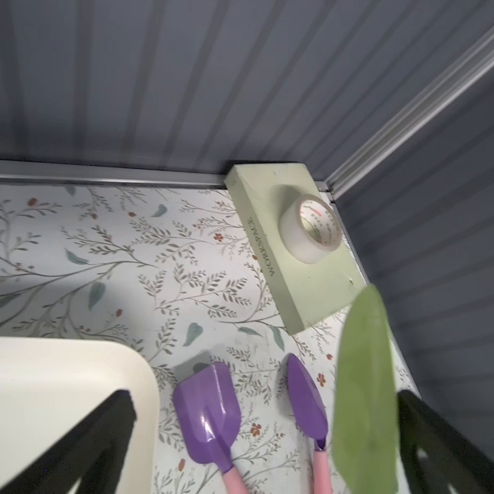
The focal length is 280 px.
Need depth of the purple shovel blade @ column 205, row 398 from the camera.
a) 46.7 centimeters
b) 30.6 centimeters
-> b) 30.6 centimeters
In the real world, how wide is the purple shovel blade @ column 205, row 398?
a) 10.6 centimeters
b) 2.7 centimeters
c) 4.2 centimeters
d) 6.7 centimeters
-> d) 6.7 centimeters
